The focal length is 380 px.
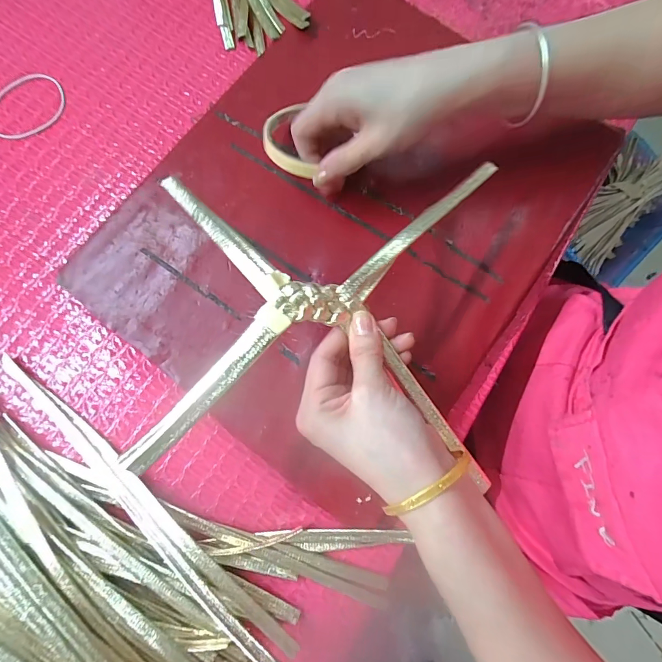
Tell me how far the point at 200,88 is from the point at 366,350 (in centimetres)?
31.6

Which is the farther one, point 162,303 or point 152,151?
point 152,151

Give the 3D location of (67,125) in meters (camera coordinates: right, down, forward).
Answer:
(-0.243, -0.189, 0.348)

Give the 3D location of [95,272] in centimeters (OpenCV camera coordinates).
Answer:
(-18.5, -4.6, 29.7)

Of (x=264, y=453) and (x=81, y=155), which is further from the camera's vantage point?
(x=81, y=155)

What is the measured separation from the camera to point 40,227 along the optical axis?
326mm

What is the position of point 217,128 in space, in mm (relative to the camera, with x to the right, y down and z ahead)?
(-98, -175, 327)

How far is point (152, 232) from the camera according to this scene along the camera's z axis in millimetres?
304

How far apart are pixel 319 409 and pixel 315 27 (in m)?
0.350

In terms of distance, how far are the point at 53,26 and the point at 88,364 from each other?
1.126 feet

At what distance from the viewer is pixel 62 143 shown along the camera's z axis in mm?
343

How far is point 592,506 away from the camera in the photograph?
250 mm

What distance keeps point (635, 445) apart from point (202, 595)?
0.872ft

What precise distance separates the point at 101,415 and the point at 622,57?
1.448 feet

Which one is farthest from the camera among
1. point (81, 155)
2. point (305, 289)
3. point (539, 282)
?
point (81, 155)

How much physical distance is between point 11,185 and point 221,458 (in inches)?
12.04

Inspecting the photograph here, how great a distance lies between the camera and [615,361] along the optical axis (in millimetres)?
226

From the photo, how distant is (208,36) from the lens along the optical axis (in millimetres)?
367

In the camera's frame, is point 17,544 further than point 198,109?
No

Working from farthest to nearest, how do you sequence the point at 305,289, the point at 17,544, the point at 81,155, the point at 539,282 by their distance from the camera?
the point at 81,155 → the point at 539,282 → the point at 17,544 → the point at 305,289

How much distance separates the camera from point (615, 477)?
214 mm

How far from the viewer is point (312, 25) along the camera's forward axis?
1.129ft

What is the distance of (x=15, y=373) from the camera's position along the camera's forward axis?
0.988 ft
